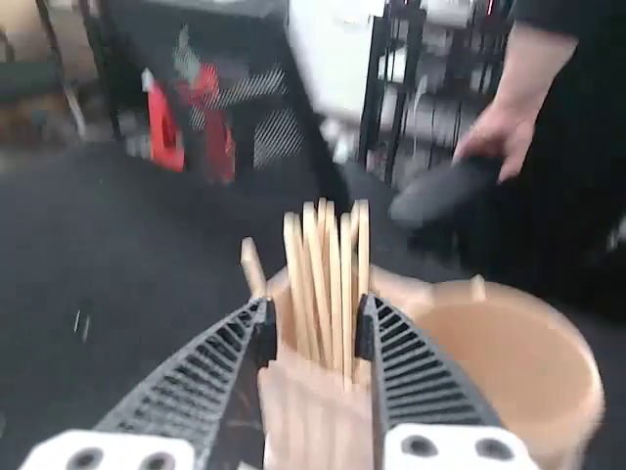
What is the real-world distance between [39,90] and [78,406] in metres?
1.649

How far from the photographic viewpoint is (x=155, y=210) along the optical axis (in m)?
0.505

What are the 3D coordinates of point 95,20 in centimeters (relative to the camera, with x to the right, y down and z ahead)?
(-82.7, -81.4, 174.0)

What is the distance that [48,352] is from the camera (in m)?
0.367

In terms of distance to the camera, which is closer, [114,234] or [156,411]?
[156,411]

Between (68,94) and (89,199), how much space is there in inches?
56.58

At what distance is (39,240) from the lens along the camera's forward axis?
0.467 meters

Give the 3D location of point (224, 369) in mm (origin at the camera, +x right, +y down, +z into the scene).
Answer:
(-18, 30, 96)

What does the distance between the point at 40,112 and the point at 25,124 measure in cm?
8.6

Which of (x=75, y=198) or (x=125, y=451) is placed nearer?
(x=125, y=451)

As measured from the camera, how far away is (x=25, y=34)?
184.3 centimetres

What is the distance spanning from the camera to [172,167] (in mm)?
568

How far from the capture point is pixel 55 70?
1665 millimetres

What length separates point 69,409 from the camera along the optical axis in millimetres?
331

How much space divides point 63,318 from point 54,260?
0.261ft

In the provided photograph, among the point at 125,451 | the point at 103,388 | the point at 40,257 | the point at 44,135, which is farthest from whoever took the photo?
the point at 44,135

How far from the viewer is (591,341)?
1.246ft

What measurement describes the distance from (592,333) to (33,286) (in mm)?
506

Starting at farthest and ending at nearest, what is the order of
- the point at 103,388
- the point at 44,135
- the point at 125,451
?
1. the point at 44,135
2. the point at 103,388
3. the point at 125,451

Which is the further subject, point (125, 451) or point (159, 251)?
point (159, 251)

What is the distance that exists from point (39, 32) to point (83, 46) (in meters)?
0.174

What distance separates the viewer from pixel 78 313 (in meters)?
0.395

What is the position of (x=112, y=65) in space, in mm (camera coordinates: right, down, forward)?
(-825, -695, 1897)
